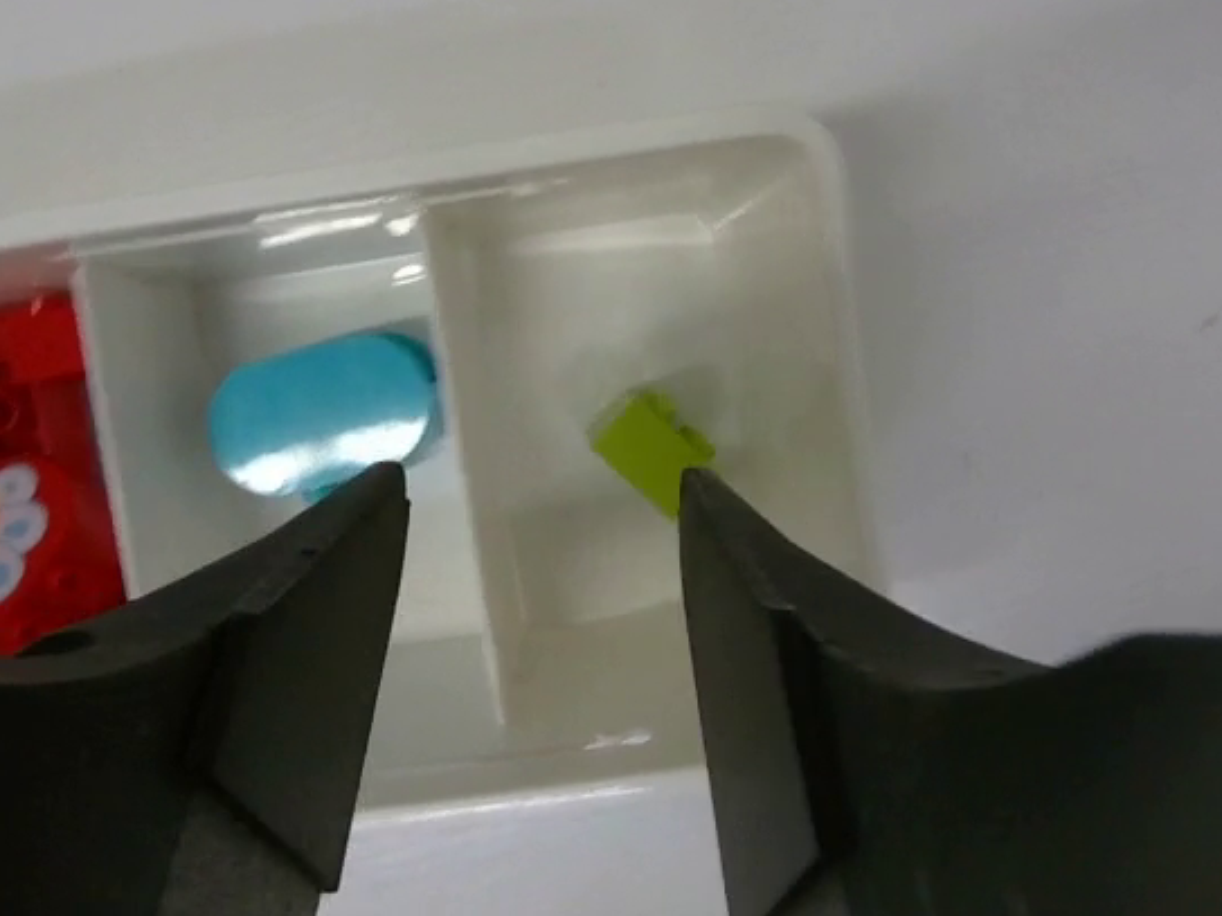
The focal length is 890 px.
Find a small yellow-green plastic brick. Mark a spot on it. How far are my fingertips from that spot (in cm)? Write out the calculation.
Where the fingertips would meet: at (538, 487), depth ~ 14.9 cm
Small yellow-green plastic brick: at (640, 437), depth ~ 24.1 cm
Ahead = object depth - fingertip depth = 24.1 - 14.9 = 9.2 cm
Right of the fingertips ~ 2.4 cm
Down from the fingertips ~ -0.2 cm
Straight-line distance = sqrt(ahead**2 + right**2 + down**2) = sqrt(9.2**2 + 2.4**2 + (-0.2)**2) = 9.5 cm
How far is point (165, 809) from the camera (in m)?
0.063
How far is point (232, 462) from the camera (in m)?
0.241
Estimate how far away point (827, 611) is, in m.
0.085
